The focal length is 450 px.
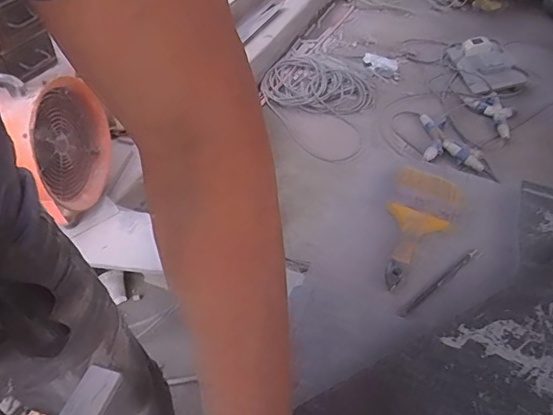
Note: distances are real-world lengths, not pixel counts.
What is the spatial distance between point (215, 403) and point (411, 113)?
2142 millimetres

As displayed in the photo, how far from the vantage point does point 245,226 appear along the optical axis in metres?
0.23

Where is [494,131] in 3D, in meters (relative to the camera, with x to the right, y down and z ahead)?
(1.067, -0.371, 2.109)

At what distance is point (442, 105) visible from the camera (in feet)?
7.42

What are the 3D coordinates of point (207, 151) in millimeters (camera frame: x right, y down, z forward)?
(-33, -27, 215)

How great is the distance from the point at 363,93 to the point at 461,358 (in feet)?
6.67

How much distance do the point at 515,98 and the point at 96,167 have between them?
6.495 ft

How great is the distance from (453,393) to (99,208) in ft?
3.89

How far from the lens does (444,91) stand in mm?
2311

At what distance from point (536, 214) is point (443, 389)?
35.8cm

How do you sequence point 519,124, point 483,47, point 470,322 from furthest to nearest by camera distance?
1. point 483,47
2. point 519,124
3. point 470,322

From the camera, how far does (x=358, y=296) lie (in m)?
0.58

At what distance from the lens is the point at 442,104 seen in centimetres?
226.0

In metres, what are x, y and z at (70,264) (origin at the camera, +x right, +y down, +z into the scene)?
(-0.228, 0.063, 0.514)

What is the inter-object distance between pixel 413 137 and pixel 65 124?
4.905 ft

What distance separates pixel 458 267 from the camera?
0.61 m

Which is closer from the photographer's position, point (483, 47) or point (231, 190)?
point (231, 190)

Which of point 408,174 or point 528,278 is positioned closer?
point 528,278

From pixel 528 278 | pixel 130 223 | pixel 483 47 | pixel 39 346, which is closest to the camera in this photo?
pixel 39 346

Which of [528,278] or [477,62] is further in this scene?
[477,62]

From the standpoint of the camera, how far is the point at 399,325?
53.0 centimetres

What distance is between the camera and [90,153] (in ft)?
4.57

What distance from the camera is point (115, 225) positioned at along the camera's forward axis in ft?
4.45
